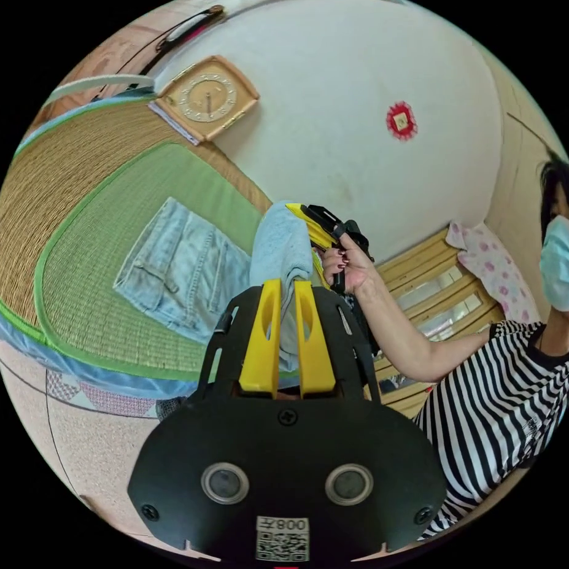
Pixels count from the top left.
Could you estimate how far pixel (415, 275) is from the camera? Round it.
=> about 163 cm
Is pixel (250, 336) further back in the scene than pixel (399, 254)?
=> no
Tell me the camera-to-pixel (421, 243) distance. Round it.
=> about 165 cm
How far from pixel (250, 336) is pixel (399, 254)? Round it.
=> about 228 cm
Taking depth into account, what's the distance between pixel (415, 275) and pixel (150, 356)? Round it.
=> about 222 cm
